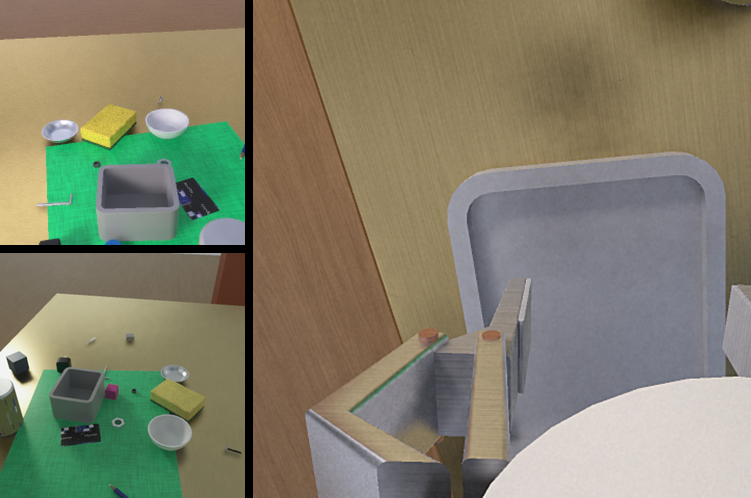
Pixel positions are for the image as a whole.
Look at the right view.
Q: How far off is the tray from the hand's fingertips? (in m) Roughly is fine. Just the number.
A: 0.05
